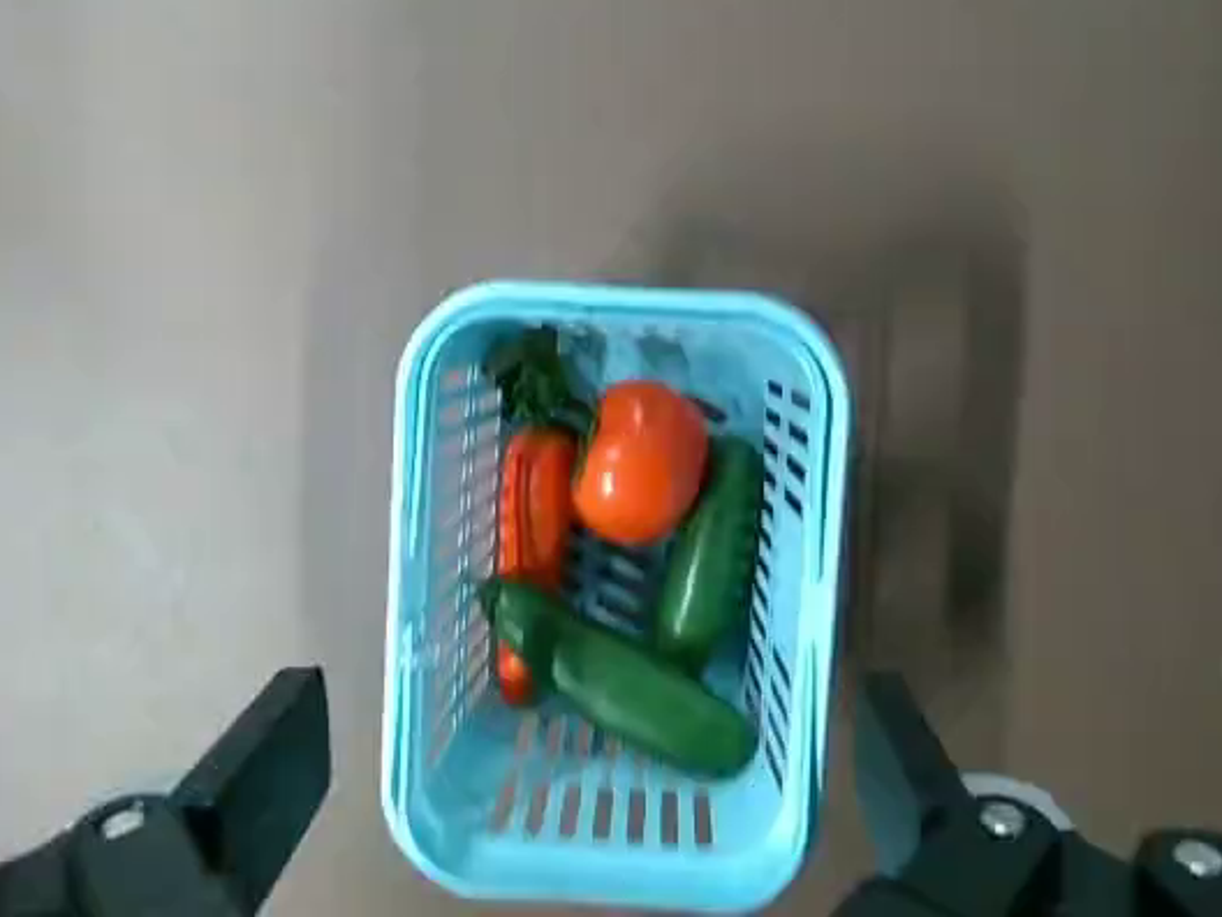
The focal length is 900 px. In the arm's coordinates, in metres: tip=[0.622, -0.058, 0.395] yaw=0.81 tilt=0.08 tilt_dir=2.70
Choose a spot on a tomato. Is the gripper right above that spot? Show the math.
Tomato: pixel (637, 464)
Spot straight below the gripper: (648, 447)
Error right in the image ≈ -0.006 m
Error up in the image ≈ -0.008 m
Image right, in the arm's axes = (cos(yaw), sin(yaw)) = (cos(0.81), sin(0.81)) = (0.689, 0.724)
Image up, in the arm's axes = (-sin(yaw), cos(yaw)) = (-0.724, 0.689)
Move = error right * image right + error up * image up = -0.006 * (0.689, 0.724) + (-0.008) * (-0.724, 0.689) = (0.002, -0.010) m
Target = tip + move = (0.622, -0.058) + (0.002, -0.010) = (0.624, -0.068) m
Distance to move = sqrt(0.002^2 + (-0.010)^2) = 0.010 m
Lined up (within 0.02 m)? 0.010 < 0.02, so yes
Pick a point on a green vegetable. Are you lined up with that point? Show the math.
Green vegetable: pixel (649, 693)
Spot straight below the gripper: (648, 447)
Error right in the image ≈ 0.000 m
Error up in the image ≈ -0.132 m
Image right, in the arm's axes = (cos(yaw), sin(yaw)) = (cos(0.81), sin(0.81)) = (0.689, 0.724)
Image up, in the arm's axes = (-sin(yaw), cos(yaw)) = (-0.724, 0.689)
Move = error right * image right + error up * image up = 0.000 * (0.689, 0.724) + (-0.132) * (-0.724, 0.689) = (0.096, -0.091) m
Target = tip + move = (0.622, -0.058) + (0.096, -0.091) = (0.718, -0.149) m
Distance to move = sqrt(0.096^2 + (-0.091)^2) = 0.132 m
Lined up (within 0.02 m)? 0.132 >= 0.02, so no
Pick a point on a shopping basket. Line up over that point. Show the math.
Shopping basket: pixel (443, 732)
Spot straight below the gripper: (648, 447)
Error right in the image ≈ -0.103 m
Error up in the image ≈ -0.141 m
Image right, in the arm's axes = (cos(yaw), sin(yaw)) = (cos(0.81), sin(0.81)) = (0.689, 0.724)
Image up, in the arm's axes = (-sin(yaw), cos(yaw)) = (-0.724, 0.689)
Move = error right * image right + error up * image up = -0.103 * (0.689, 0.724) + (-0.141) * (-0.724, 0.689) = (0.031, -0.172) m
Target = tip + move = (0.622, -0.058) + (0.031, -0.172) = (0.653, -0.230) m
Distance to move = sqrt(0.031^2 + (-0.172)^2) = 0.175 m
Lined up already (within 0.02 m)? 0.175 >= 0.02, so no
